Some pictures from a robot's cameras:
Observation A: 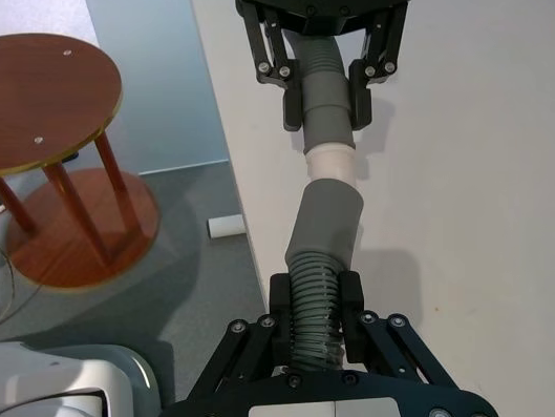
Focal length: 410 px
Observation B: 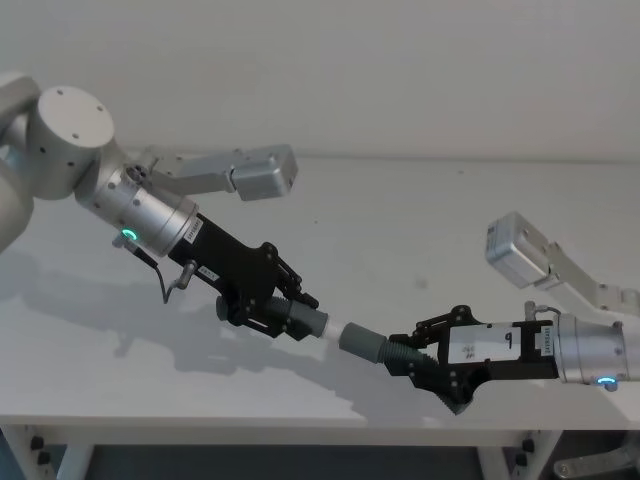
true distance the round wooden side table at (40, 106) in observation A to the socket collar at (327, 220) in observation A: 797 mm
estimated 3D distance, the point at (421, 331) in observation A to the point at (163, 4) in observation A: 949 mm
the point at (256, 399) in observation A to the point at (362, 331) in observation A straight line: 48 mm
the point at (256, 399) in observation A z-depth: 110 mm
